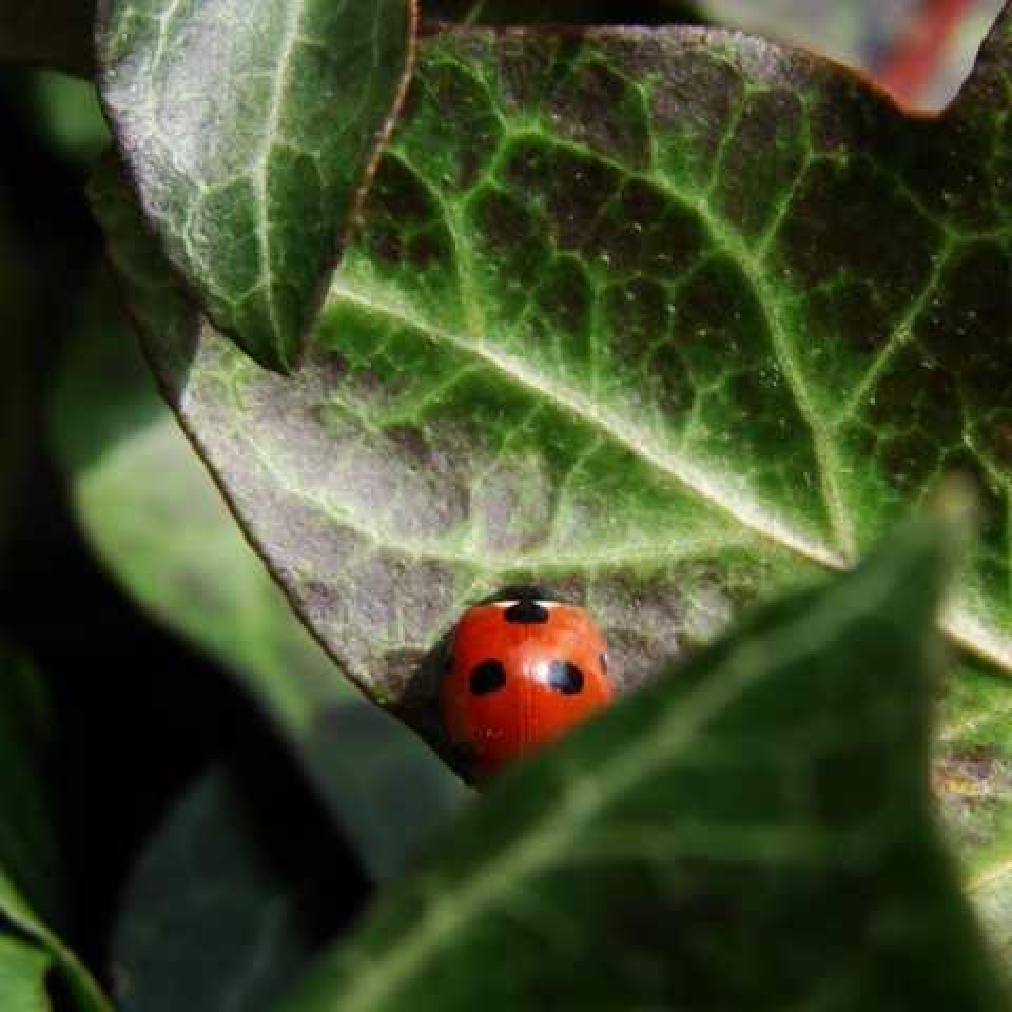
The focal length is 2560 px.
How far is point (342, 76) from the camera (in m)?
0.07
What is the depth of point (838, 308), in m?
0.07
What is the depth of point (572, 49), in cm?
7.0
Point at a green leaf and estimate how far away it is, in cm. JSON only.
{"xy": [226, 589], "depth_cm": 9.0}
